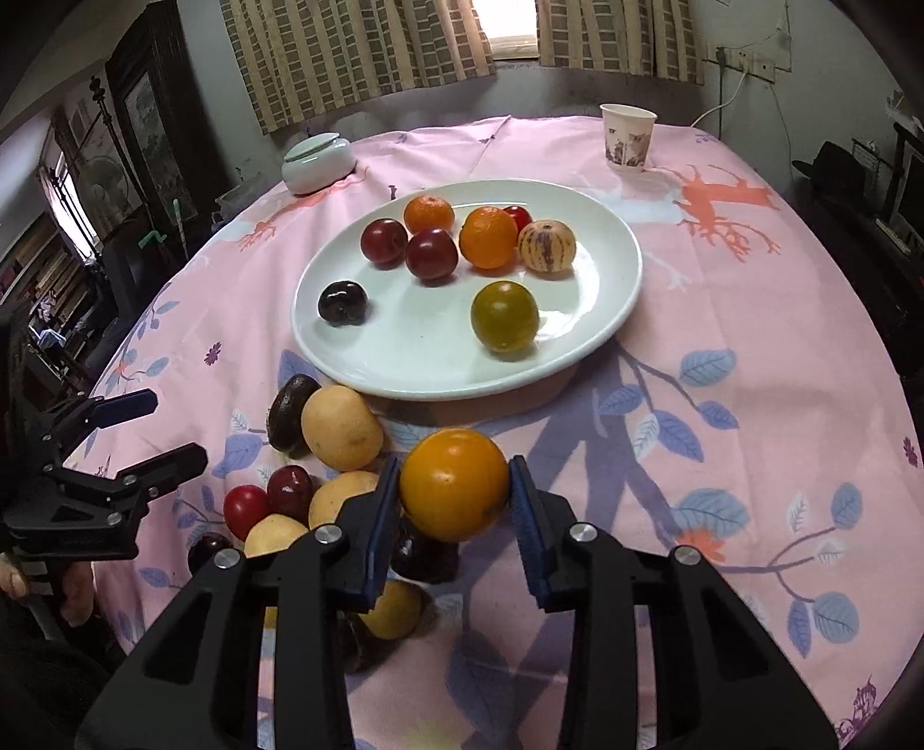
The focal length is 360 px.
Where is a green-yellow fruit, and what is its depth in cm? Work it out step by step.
Location: (504, 316)
Endpoints: (495, 356), (514, 282)
Size in the image = sqrt((514 - 495)^2 + (356 - 282)^2) = 76 px
True size: about 4.2 cm
Distance from the camera = focal length * true size / size in the image = 360 * 4.2 / 76 = 19.9 cm
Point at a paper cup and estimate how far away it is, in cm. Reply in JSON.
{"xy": [627, 137], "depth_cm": 31.6}
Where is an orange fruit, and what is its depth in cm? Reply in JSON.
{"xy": [455, 483], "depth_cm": 10.3}
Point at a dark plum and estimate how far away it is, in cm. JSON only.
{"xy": [342, 302], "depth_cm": 23.2}
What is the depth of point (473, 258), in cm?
24.3
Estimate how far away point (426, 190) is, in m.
0.32
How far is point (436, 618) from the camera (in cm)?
12.9
